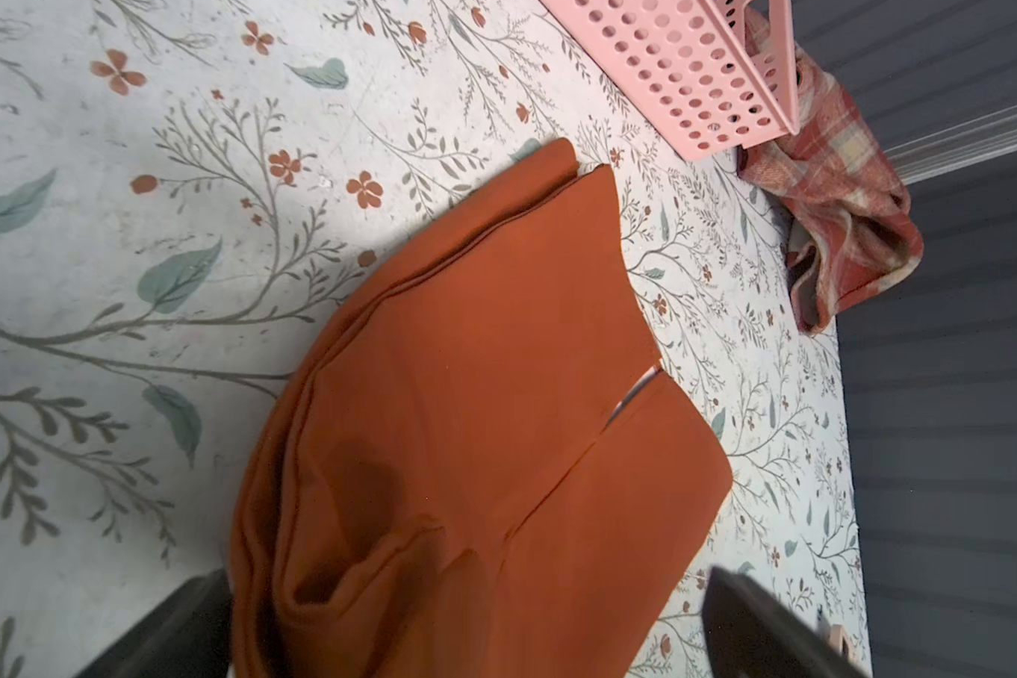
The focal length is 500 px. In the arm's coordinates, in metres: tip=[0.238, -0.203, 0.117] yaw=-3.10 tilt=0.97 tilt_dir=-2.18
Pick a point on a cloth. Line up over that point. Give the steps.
Cloth: pixel (474, 520)
Spot straight below the gripper: (299, 548)
Gap right in the image ≈ 0.091 m
Gap up in the image ≈ -0.002 m
Image right, in the arm's axes = (cos(yaw), sin(yaw)) = (cos(-3.10), sin(-3.10)) = (-0.999, -0.042)
Image up, in the arm's axes = (-sin(yaw), cos(yaw)) = (0.042, -0.999)
Move = gap right · image right + gap up · image up = 0.091 · (-0.999, -0.042) + (-0.002) · (0.042, -0.999) = (-0.091, -0.002) m
Goal = tip + move = (0.238, -0.203) + (-0.091, -0.002) = (0.147, -0.205) m
Length of the move = √((-0.091)² + (-0.002)²) = 0.091 m
Lined up before the move (within 0.02 m)? 0.091 ≥ 0.02, so no
